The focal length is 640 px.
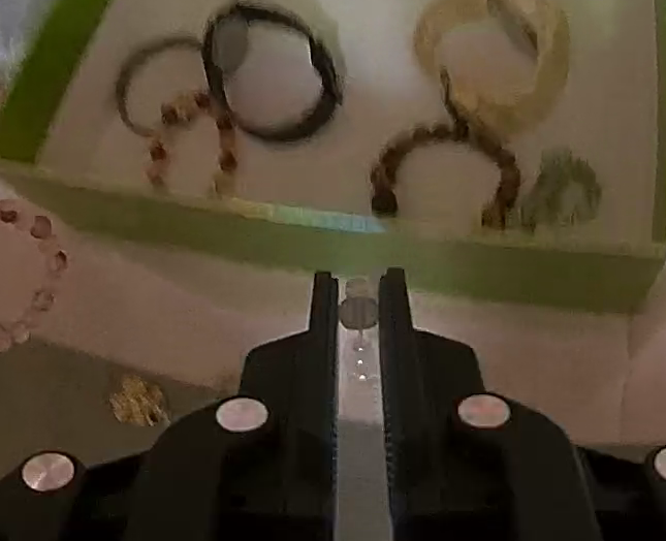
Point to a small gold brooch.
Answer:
(137, 399)

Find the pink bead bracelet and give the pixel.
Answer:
[1, 283]

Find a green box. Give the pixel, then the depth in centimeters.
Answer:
(331,242), 20.5 centimeters

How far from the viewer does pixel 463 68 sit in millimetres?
269

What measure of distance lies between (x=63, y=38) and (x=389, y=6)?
16.7cm

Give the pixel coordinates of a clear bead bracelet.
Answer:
[359,314]

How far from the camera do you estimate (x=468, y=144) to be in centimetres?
25.9

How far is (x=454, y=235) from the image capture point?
176 millimetres

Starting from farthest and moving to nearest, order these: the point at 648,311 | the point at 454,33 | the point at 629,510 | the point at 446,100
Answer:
the point at 454,33 > the point at 446,100 > the point at 648,311 > the point at 629,510

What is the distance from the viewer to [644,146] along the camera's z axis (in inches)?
9.16

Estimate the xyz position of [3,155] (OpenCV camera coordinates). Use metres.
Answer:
(-0.155, -0.047, 0.266)

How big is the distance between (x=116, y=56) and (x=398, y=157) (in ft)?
0.572

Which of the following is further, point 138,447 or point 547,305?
point 138,447

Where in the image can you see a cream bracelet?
[492, 56]

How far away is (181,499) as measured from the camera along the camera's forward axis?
0.069 metres

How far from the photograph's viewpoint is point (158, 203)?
21.9 centimetres

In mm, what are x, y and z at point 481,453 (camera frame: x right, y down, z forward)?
(18, 24, 78)

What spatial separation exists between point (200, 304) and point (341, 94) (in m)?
0.116

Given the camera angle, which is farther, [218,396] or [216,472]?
[218,396]

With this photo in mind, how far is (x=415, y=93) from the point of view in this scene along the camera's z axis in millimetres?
276

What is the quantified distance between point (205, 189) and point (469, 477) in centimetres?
23.9

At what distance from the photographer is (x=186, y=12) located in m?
0.338
